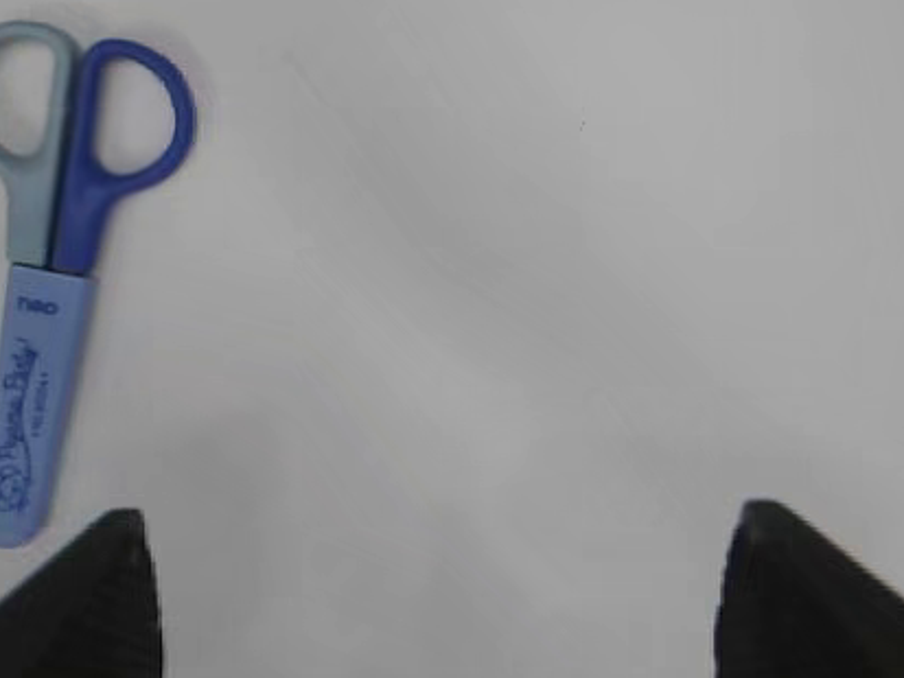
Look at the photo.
How far must you still advance to be level with the blue scissors located at <64, 197>?
Approximately 0.140 metres
Should the end effector go left or right so it's aligned with the blue scissors located at <64, 197>?
Left
